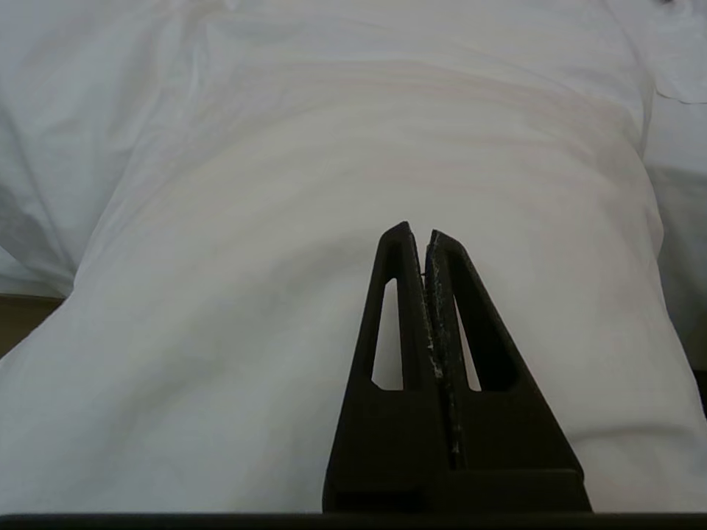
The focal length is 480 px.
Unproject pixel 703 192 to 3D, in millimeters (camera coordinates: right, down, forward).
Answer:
(277, -57, 358)

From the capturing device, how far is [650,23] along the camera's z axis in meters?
0.474

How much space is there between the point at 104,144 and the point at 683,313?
0.520 metres

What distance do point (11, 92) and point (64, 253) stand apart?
13.9cm

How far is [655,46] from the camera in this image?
44.2 cm

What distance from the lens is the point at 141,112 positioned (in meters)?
0.397

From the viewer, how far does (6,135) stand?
40.6 cm

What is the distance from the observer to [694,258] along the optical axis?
15.04 inches

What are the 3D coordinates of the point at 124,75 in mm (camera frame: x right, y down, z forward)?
(-187, -155, 406)

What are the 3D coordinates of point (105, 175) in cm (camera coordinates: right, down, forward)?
(-19.8, -7.1, 39.8)

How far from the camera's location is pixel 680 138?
0.363 metres

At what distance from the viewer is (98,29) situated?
441 mm

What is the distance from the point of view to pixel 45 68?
42.2cm

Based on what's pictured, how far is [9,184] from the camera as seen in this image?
40.7 centimetres
